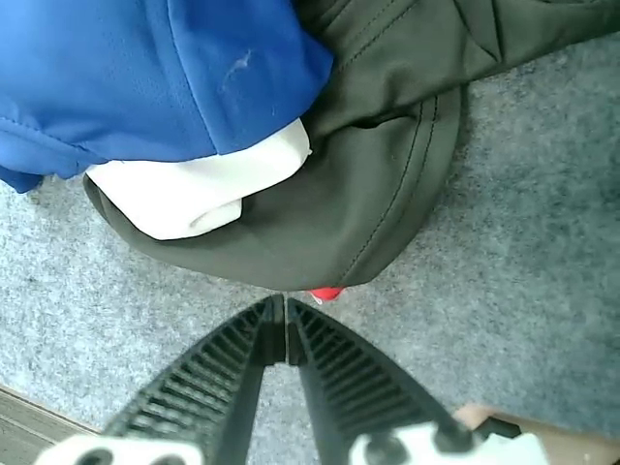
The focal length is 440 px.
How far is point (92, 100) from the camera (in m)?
0.145
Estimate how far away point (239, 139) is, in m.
0.154
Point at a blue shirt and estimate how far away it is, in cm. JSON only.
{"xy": [146, 78], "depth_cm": 14.0}
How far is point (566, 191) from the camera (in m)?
0.191
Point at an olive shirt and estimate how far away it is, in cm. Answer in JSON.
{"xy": [387, 174], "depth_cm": 17.8}
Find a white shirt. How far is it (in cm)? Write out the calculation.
Pixel: (204, 189)
Opposite edges: (117, 207), (301, 165)
Span in pixels = √((301 − 117)² + (207 − 165)²) = 189 px
Physical span ≈ 8.4 cm
Depth = focal length × physical span ÷ span in pixels = 440 × 8.4 ÷ 189 = 19.6 cm
